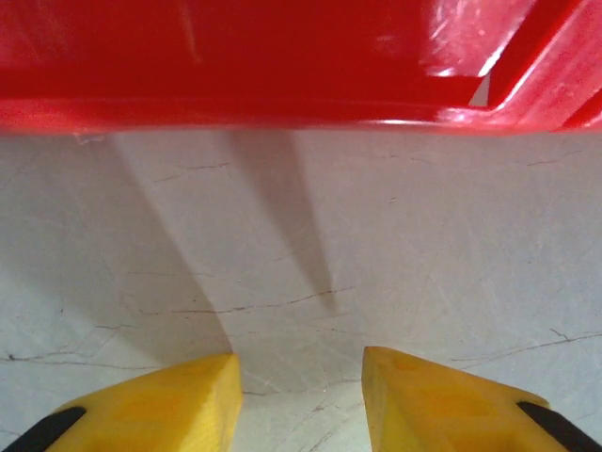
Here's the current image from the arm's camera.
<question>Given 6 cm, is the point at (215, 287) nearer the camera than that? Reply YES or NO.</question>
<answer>NO</answer>
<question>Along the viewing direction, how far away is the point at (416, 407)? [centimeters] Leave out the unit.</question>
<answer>6.2</answer>
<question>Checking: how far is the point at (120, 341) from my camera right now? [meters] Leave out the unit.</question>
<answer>0.086</answer>
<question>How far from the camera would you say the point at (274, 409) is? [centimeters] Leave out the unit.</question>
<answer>9.6</answer>
